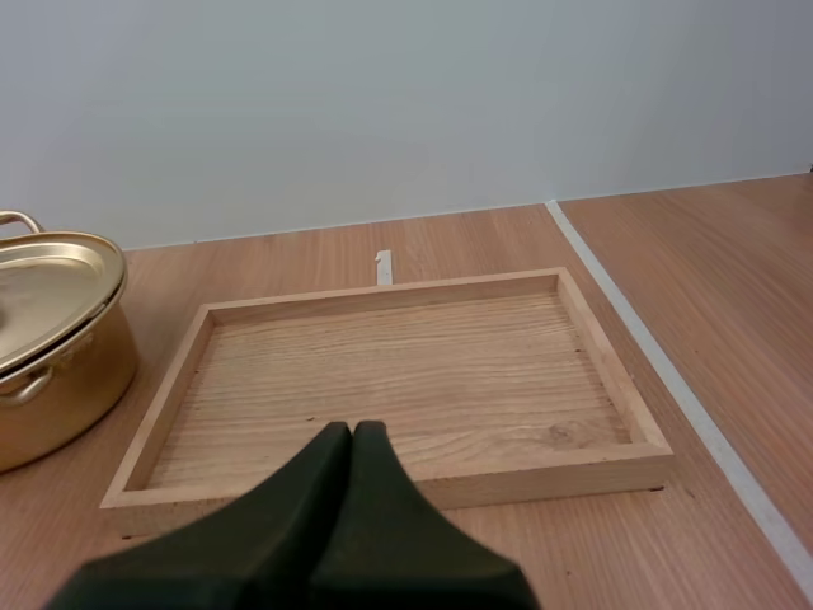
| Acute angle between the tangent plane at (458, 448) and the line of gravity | 90 deg |
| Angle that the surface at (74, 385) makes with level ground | 75 deg |
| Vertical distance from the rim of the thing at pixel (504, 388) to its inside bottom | 1.6cm |
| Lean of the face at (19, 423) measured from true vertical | 18 deg |
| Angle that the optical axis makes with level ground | 36 deg |
